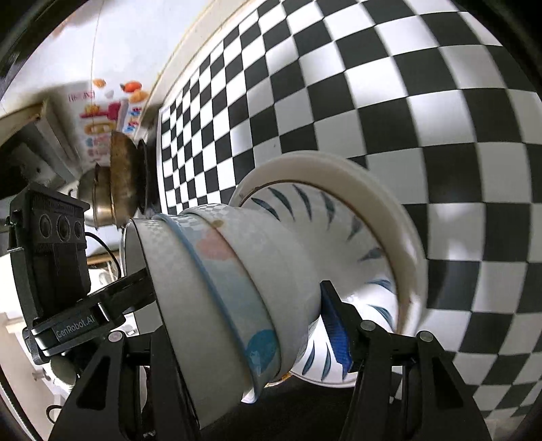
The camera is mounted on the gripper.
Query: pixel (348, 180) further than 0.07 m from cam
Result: Yes
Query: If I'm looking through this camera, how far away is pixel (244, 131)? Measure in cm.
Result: About 25.0 cm.
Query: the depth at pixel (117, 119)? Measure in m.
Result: About 0.545 m.
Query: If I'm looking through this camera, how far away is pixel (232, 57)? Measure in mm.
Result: Close to 244 mm.
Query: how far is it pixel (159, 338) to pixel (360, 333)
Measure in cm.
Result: About 7.9 cm.
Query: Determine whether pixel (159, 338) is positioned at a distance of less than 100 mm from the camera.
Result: Yes
